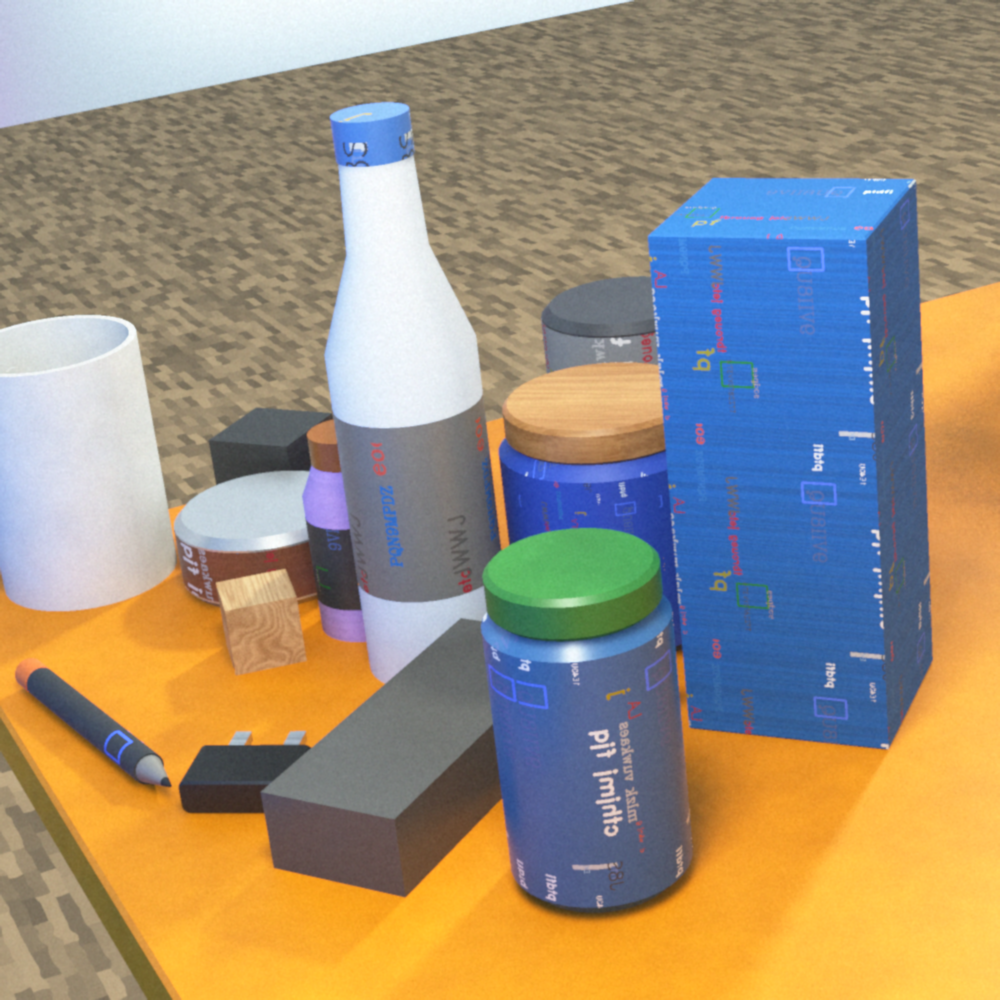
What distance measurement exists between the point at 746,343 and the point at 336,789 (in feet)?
0.69

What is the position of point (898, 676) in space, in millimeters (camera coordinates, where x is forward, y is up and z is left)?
(817, -65, -148)

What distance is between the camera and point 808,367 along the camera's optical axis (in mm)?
762

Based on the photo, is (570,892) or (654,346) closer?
(570,892)

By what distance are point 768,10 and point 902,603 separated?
5.03 meters

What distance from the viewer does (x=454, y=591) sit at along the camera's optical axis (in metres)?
0.88

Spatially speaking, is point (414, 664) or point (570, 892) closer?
point (570, 892)

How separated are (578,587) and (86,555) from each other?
1.201ft

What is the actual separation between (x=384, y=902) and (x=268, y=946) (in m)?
0.04

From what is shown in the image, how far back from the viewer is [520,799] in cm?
72.4

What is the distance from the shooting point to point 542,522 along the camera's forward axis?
87.7cm

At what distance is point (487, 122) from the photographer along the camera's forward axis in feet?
15.88

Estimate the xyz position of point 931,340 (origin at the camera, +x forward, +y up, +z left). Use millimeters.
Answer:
(1209, 87, -237)

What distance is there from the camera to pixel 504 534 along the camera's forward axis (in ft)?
3.38

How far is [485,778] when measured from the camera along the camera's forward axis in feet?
2.61

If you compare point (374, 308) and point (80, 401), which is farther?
point (80, 401)

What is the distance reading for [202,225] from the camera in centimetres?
430.1
